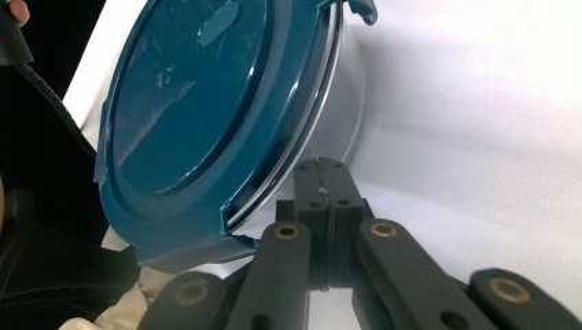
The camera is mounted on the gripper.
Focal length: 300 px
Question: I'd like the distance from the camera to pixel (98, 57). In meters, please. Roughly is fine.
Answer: Approximately 0.44 m.

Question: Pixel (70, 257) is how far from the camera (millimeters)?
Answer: 342 mm from the camera.

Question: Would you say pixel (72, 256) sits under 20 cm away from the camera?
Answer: no

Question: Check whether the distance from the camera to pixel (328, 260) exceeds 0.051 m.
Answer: yes

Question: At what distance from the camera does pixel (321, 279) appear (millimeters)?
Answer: Somewhere near 78 mm.

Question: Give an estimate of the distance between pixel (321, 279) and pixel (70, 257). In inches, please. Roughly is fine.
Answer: Around 15 in.

